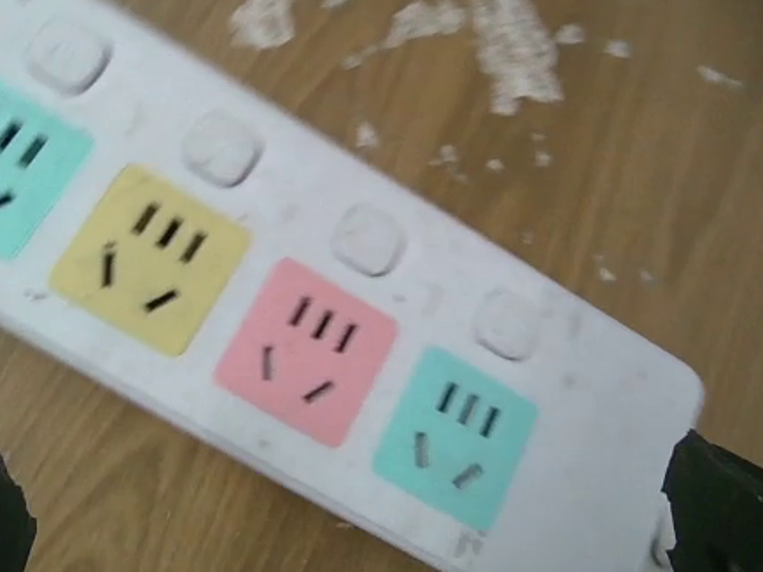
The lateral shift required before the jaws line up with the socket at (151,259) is 4.4 centimetres left.
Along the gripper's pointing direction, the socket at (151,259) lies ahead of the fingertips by 6.7 centimetres.
